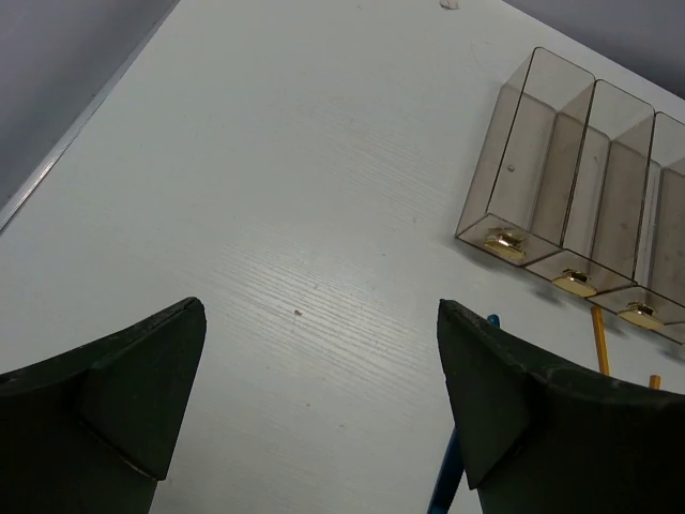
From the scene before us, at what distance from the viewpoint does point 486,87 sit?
50.1 cm

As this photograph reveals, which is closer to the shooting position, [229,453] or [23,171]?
[229,453]

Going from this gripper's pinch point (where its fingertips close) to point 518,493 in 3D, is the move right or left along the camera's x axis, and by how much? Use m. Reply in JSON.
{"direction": "right", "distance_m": 0.042}

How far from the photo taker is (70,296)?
0.343m

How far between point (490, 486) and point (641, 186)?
50.8 cm

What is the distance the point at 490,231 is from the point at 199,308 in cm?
31.8

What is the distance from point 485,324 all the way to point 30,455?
0.338 feet

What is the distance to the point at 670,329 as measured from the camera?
0.434 m

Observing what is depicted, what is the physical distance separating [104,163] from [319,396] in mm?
284

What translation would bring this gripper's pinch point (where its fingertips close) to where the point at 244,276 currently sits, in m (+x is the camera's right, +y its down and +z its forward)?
(-0.075, -0.003, 0.228)

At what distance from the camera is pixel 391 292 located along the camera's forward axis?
1.319 ft

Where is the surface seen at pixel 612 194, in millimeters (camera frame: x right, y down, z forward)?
(328, -79, 491)

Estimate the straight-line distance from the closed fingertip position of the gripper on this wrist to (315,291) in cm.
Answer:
23.8

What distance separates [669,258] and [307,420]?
44.9 centimetres

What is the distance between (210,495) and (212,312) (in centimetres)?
14.4

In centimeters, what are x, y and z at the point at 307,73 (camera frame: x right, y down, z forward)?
(-2.9, -20.2, 45.1)

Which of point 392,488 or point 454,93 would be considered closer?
point 392,488

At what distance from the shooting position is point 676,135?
1.589 ft

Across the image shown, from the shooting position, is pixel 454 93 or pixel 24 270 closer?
pixel 24 270

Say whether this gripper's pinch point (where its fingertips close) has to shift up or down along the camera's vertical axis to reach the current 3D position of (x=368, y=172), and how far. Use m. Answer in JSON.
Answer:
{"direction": "up", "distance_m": 0.107}

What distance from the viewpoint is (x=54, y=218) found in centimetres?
35.6

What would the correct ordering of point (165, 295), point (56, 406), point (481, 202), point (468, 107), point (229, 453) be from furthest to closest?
point (468, 107) → point (481, 202) → point (165, 295) → point (229, 453) → point (56, 406)

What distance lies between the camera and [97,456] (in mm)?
84

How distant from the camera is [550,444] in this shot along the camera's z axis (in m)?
0.070

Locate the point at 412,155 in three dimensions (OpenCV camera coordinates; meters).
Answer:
(0.084, -0.113, 0.451)

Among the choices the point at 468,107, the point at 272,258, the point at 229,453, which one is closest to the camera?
the point at 229,453

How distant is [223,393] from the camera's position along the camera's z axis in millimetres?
347
